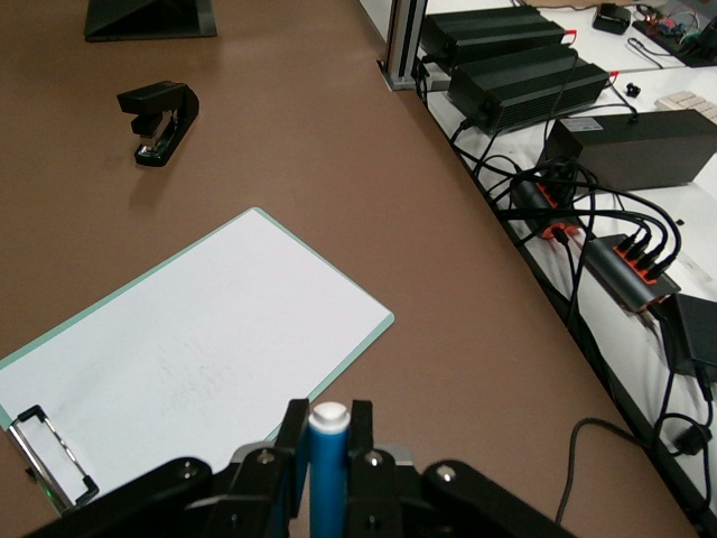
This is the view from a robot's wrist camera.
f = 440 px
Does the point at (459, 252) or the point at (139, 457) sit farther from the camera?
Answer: The point at (459, 252).
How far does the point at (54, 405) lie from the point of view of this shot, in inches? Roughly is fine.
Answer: Roughly 14 inches.
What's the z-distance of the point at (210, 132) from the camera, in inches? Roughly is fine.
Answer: Roughly 24 inches.
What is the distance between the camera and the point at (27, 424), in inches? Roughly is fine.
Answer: Roughly 14 inches.
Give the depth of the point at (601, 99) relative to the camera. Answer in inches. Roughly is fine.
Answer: Roughly 31 inches.
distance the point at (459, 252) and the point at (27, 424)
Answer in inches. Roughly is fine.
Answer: Roughly 17 inches.
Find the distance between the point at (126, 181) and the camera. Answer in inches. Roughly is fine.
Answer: Roughly 21 inches.
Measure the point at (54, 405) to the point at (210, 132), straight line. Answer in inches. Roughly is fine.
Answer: Roughly 16 inches.
